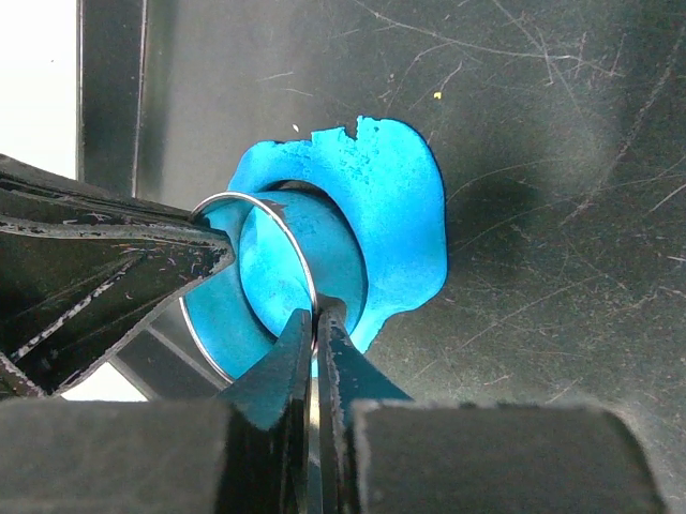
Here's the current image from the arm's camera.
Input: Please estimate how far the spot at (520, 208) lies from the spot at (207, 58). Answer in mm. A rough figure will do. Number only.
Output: 140
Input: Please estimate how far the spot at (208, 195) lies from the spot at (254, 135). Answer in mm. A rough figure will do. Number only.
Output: 41
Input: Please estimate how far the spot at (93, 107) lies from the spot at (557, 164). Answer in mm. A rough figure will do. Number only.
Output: 204
